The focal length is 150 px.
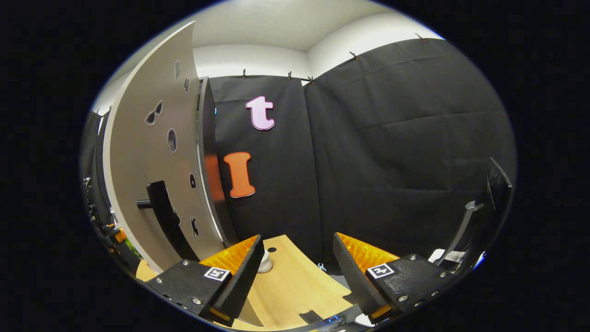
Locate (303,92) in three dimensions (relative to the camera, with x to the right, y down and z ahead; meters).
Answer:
(0.074, -0.797, 1.184)

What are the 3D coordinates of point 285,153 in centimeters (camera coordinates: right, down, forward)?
(-7.9, -13.4, 106.7)

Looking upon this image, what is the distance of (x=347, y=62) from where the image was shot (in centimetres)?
75.0

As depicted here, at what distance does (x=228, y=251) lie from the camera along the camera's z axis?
101 mm

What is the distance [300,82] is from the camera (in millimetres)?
1161

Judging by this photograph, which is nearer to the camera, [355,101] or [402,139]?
[402,139]

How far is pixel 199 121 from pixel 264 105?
2.461ft

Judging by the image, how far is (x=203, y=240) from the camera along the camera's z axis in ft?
0.829

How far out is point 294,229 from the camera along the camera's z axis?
107.5 centimetres

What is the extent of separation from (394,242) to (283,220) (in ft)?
2.563

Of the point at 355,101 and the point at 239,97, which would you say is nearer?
the point at 355,101

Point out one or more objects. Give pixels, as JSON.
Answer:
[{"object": "white door", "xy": [152, 175]}]

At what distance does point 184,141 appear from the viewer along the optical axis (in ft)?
0.874

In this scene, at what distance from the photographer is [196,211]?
0.278 meters

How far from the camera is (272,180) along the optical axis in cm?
101.9

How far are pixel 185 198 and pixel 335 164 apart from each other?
2.920 ft

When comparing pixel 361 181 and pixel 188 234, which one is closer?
pixel 188 234

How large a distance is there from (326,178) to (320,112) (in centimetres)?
59.1
